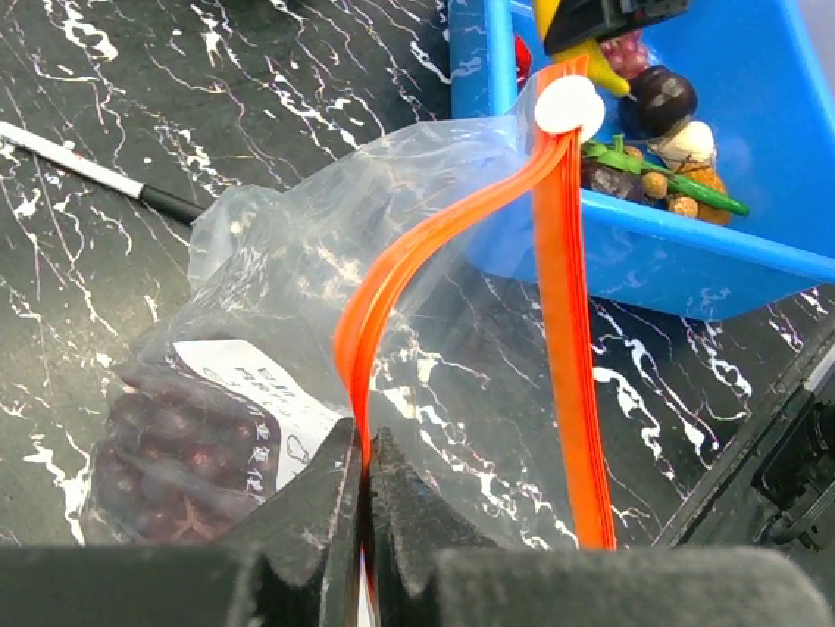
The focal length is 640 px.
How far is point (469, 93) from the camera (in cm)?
49.4
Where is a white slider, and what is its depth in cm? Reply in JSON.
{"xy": [568, 106], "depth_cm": 15.5}
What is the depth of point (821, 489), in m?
0.489
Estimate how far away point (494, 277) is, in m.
0.470
